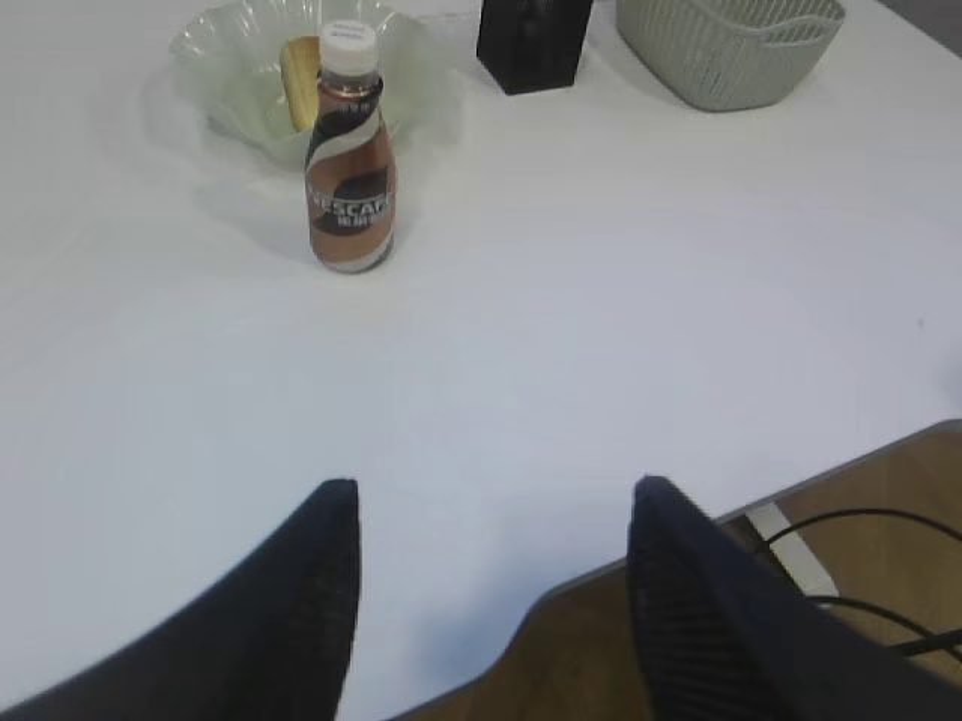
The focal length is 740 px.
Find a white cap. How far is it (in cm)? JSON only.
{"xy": [349, 41], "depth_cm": 40.7}
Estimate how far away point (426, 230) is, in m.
0.551
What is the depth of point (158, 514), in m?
0.388
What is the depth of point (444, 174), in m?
0.595
